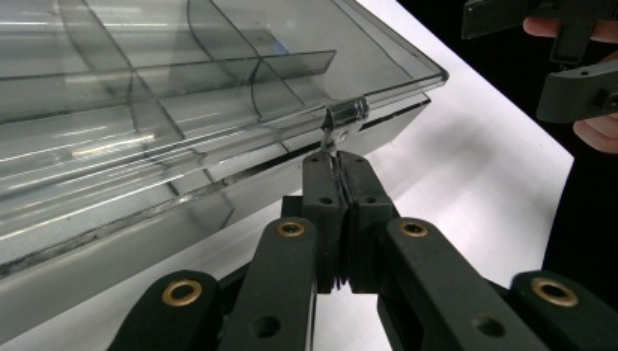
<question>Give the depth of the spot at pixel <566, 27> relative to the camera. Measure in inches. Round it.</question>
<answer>8in</answer>
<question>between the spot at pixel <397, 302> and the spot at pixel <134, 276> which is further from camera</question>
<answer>The spot at pixel <134, 276></answer>
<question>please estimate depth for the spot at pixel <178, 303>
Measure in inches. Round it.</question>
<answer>2in</answer>
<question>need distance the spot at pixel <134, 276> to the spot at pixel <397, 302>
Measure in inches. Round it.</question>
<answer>3in</answer>
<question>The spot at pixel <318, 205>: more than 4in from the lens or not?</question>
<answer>No</answer>
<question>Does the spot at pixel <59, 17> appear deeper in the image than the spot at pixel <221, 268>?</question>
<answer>Yes</answer>
